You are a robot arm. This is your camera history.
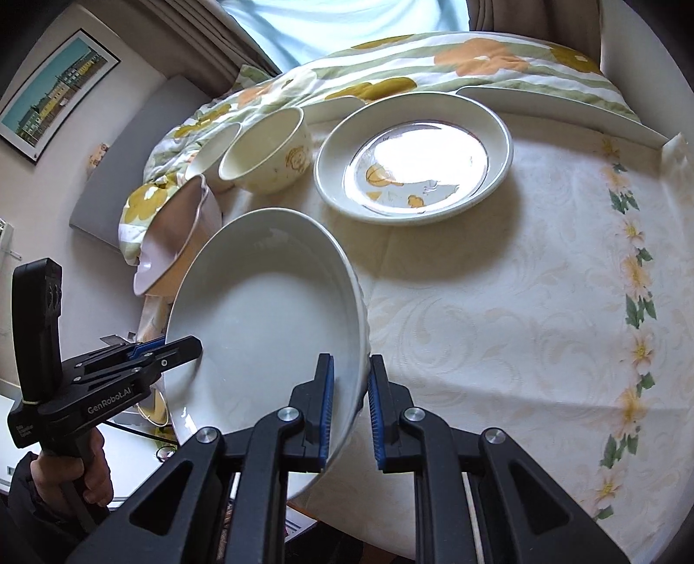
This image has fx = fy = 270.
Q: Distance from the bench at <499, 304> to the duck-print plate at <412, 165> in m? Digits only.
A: 0.140
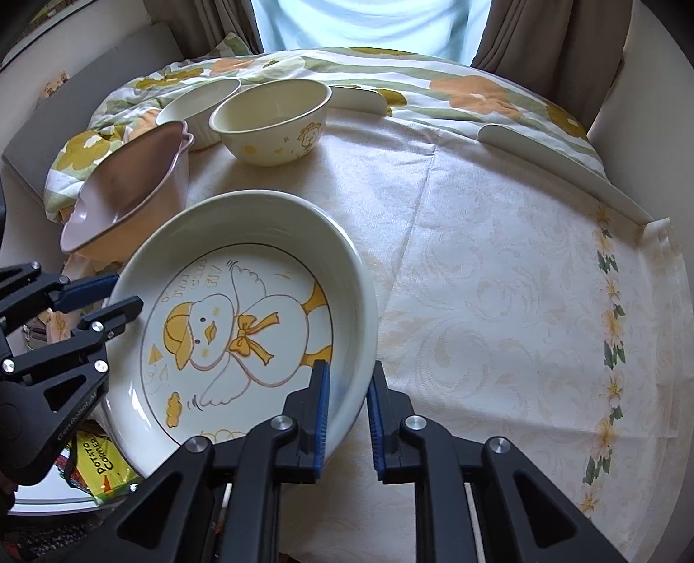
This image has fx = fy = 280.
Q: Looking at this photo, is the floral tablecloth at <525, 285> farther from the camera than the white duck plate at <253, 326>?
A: Yep.
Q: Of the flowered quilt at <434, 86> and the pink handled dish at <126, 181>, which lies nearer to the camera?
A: pink handled dish
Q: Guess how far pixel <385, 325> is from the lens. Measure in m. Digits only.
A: 0.168
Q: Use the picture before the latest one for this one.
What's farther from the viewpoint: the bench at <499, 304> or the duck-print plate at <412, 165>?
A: duck-print plate
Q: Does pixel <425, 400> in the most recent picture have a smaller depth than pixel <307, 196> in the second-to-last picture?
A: Yep.
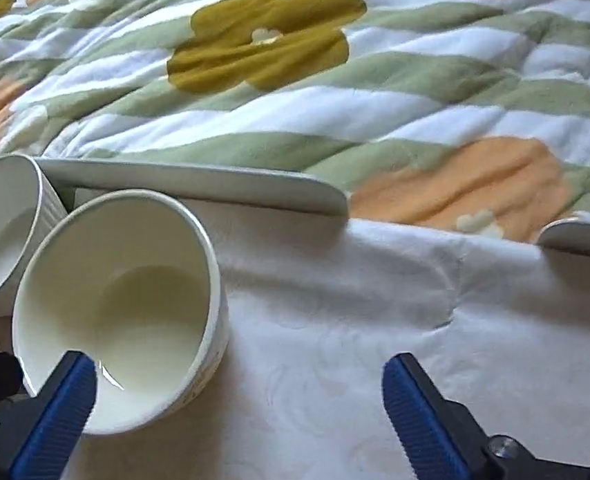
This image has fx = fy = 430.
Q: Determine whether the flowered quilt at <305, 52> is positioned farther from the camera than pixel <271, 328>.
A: Yep.
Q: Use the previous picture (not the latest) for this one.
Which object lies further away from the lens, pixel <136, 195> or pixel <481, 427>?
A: pixel <136, 195>
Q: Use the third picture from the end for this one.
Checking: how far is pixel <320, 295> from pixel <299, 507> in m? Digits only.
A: 0.163
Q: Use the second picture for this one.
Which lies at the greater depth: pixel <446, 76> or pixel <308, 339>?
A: pixel <446, 76>
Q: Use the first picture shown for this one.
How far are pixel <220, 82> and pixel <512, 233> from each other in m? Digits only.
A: 1.767
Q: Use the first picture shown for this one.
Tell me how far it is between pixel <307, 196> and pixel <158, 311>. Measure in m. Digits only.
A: 0.270
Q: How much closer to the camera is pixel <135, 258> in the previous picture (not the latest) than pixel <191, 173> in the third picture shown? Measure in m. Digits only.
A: 0.076
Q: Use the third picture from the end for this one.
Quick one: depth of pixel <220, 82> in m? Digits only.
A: 1.073
